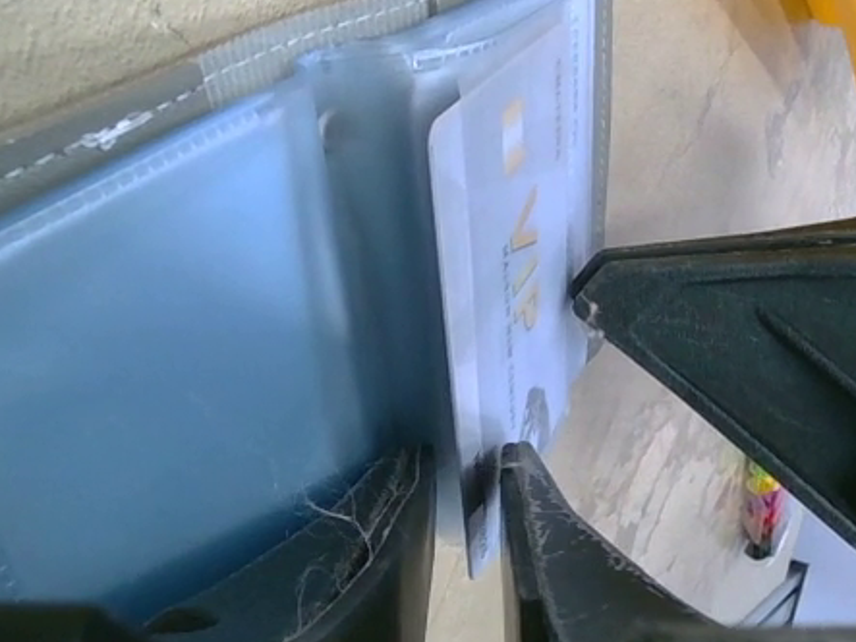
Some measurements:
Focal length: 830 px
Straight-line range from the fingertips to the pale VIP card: six centimetres.
